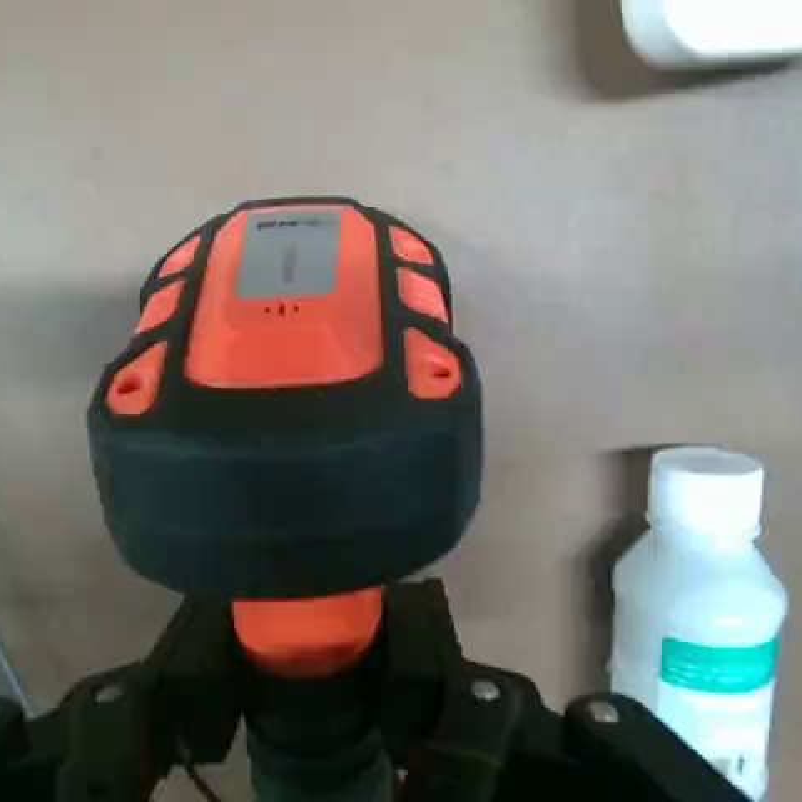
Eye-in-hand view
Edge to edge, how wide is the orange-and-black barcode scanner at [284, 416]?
5.0 centimeters
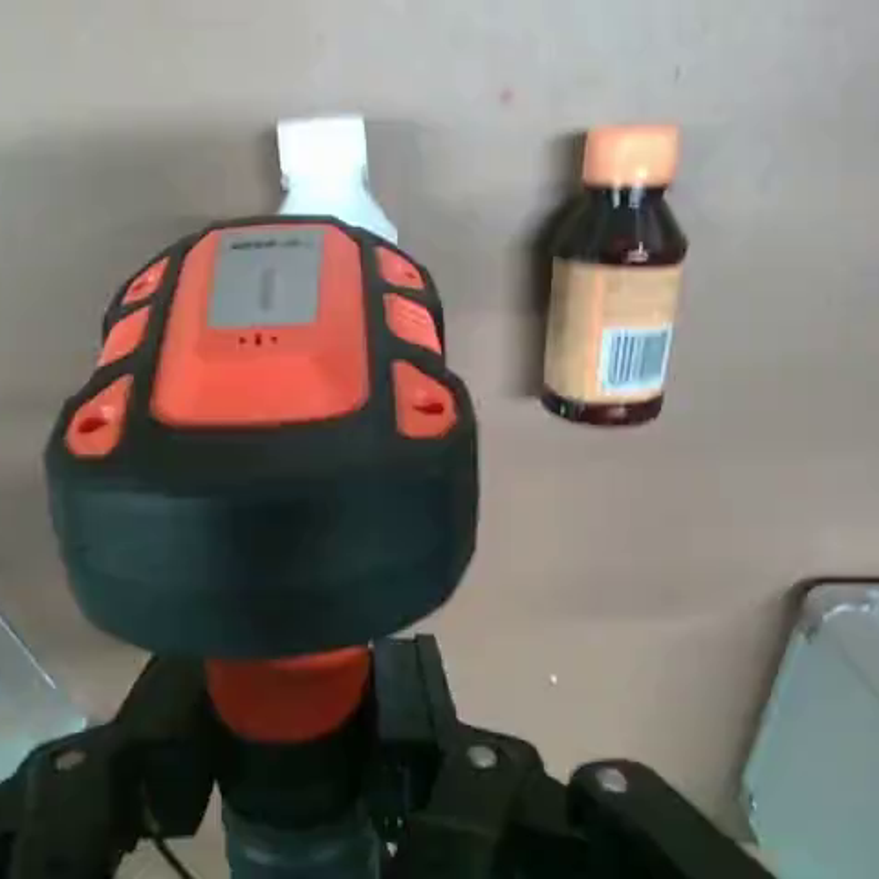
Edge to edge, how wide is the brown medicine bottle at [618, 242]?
4.1 centimeters
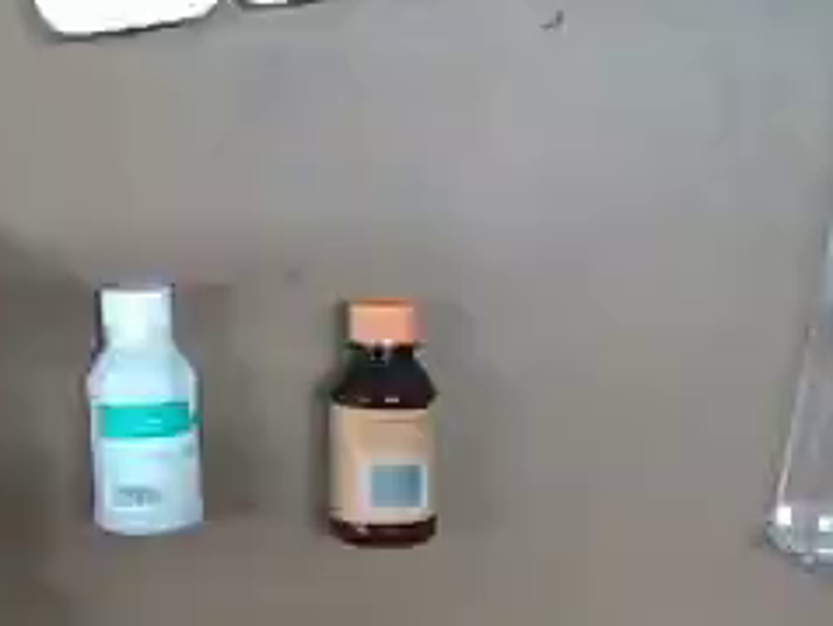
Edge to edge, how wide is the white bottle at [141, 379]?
4.2 centimeters
